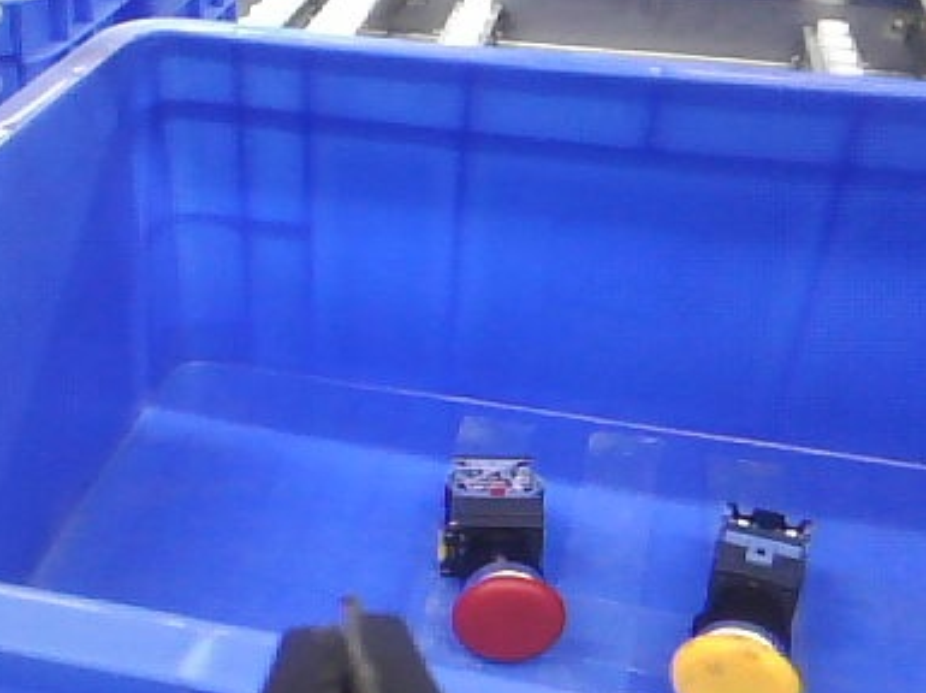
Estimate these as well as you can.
Prompt: Determine the physical width of the red button at (508, 612).
A) 0.033 meters
B) 0.054 meters
C) 0.144 meters
D) 0.088 meters
Response: A)

Prompt: Please determine how far apart the red button at (508, 612) and the yellow mushroom button at (732, 677) are.
A) 0.069 meters
B) 0.038 meters
Response: A)

Prompt: i need the depth for the red button at (508, 612)
A) 0.379 meters
B) 1.019 meters
C) 0.621 meters
Response: A)

